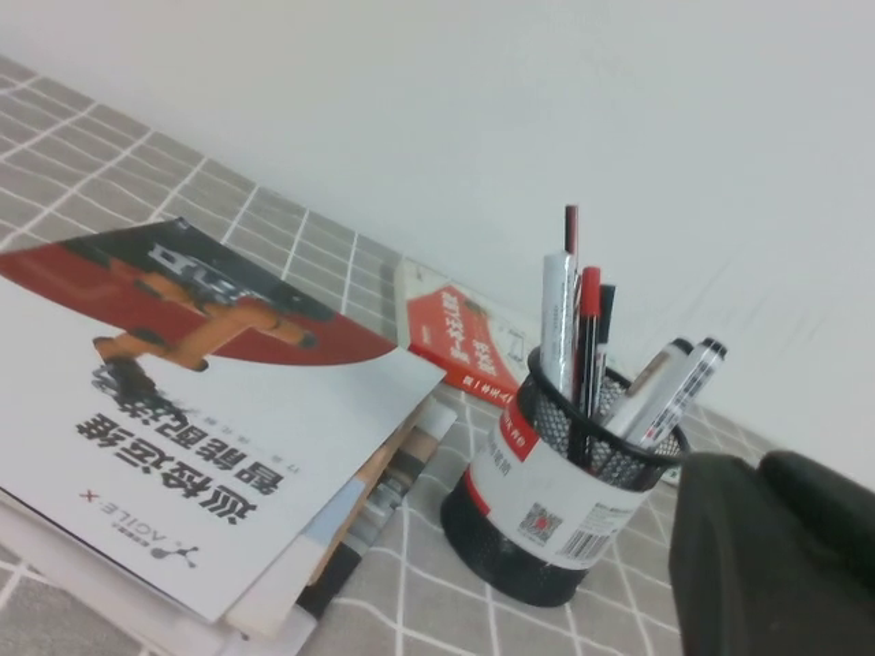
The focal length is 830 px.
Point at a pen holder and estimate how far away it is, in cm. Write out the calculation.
Pixel: (529, 518)
Opposite edges: (481, 445), (621, 528)
Apparent size = √((621 − 481)² + (528 − 445)²) = 163 px
Real size ≈ 7.8 cm
Depth = focal length × real size ÷ apparent size = 830 × 7.8 ÷ 163 = 39.7 cm
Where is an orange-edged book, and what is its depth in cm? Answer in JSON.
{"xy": [451, 327], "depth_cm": 63.4}
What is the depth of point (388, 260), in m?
0.752
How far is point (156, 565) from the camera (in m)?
0.288
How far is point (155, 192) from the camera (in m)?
0.623
